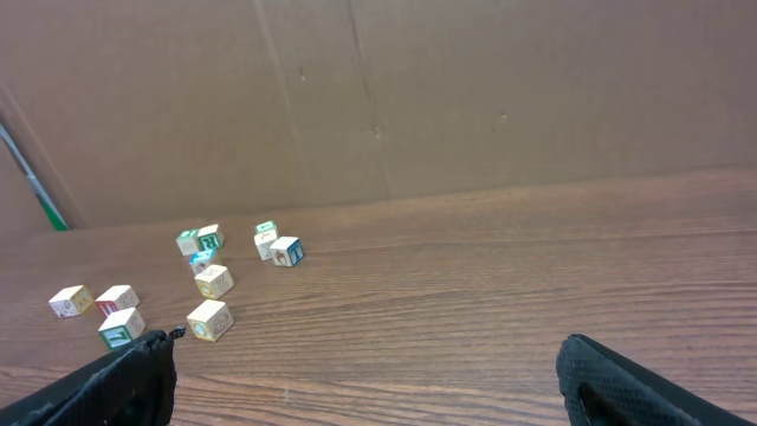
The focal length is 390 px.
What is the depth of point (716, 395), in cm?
24.8
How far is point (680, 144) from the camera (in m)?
0.517
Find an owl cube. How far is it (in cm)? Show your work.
Location: (211, 320)
Endpoints: (195, 335), (225, 305)
Span in pixels = sqrt((225 - 195)^2 + (335 - 305)^2) = 42 px
Real span: about 4.3 cm
Distance = focal length * real span / span in pixels = 390 * 4.3 / 42 = 39.9 cm
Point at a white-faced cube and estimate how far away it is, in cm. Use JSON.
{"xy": [122, 327], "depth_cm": 42.1}
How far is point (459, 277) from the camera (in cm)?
41.7
